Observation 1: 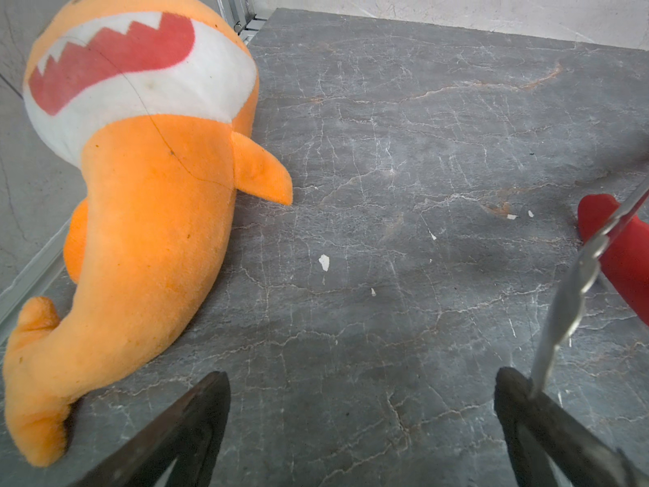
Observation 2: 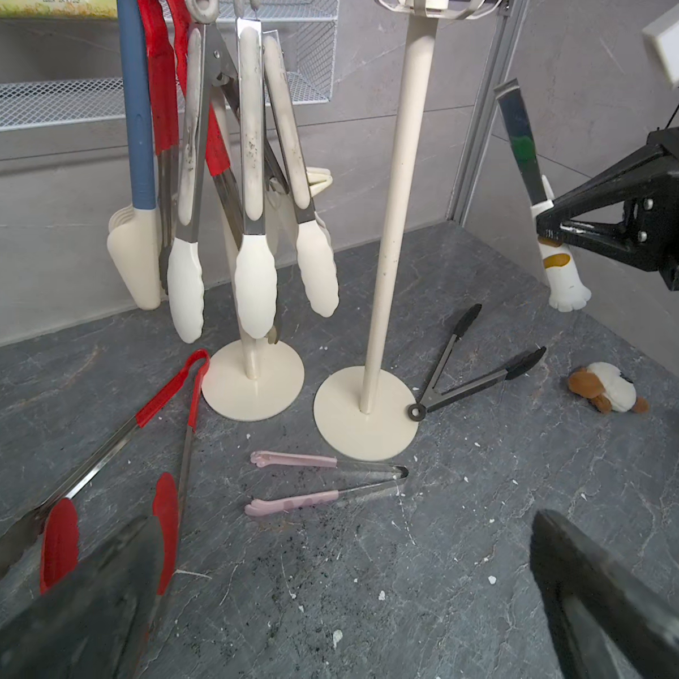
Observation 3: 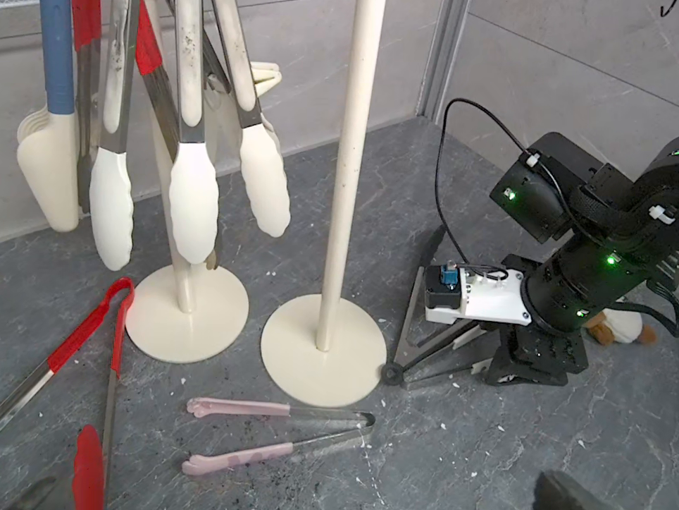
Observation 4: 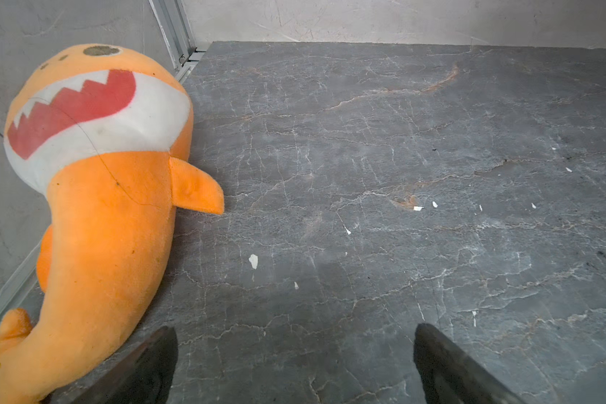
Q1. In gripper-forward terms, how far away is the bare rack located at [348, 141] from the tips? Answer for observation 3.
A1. 30.2 centimetres along the approach axis.

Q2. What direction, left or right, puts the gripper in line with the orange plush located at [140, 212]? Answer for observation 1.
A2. Hmm, left.

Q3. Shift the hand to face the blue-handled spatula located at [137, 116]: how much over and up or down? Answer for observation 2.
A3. Move the gripper 15.4 centimetres left and 8.9 centimetres up.

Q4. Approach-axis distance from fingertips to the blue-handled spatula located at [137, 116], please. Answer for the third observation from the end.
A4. I'd say 25.5 centimetres.

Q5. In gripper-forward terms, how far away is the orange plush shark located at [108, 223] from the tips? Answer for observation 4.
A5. 5.2 centimetres more.

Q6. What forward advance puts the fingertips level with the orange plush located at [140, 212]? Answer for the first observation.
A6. Approx. 4.7 centimetres.

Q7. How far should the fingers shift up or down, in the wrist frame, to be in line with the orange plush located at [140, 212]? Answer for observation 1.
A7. Shift 4.2 centimetres up to line up.

